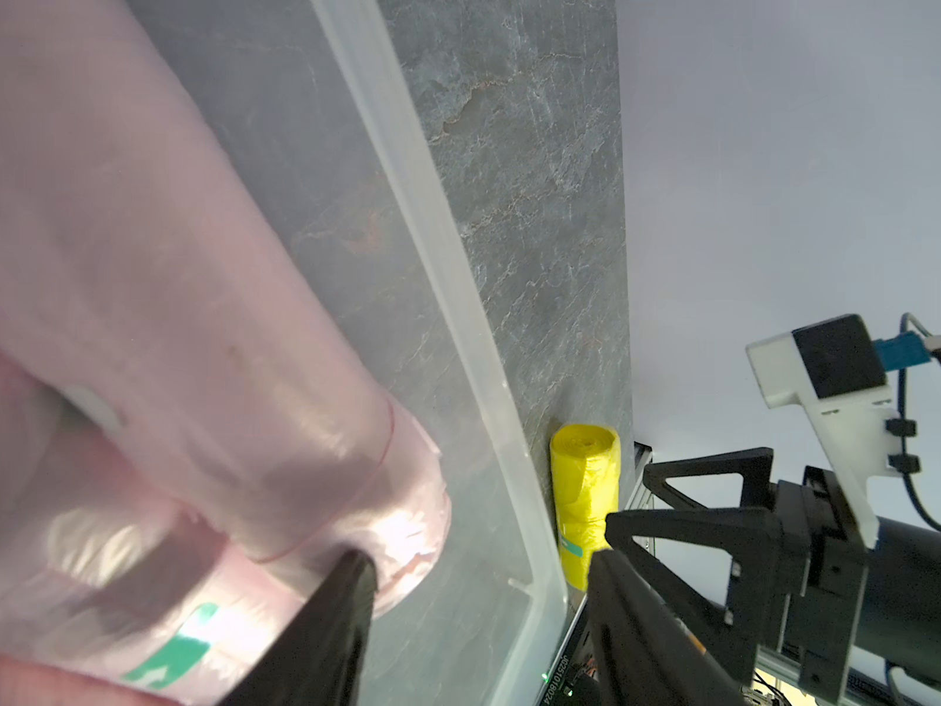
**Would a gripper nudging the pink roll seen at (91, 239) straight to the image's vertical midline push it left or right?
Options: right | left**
right

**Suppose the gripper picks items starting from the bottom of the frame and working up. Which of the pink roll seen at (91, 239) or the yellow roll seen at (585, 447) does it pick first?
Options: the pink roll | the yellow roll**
the yellow roll

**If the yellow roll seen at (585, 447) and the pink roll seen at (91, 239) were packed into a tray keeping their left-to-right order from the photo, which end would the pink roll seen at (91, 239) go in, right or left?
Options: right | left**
left

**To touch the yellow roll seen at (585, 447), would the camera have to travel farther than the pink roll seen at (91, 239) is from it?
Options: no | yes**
yes

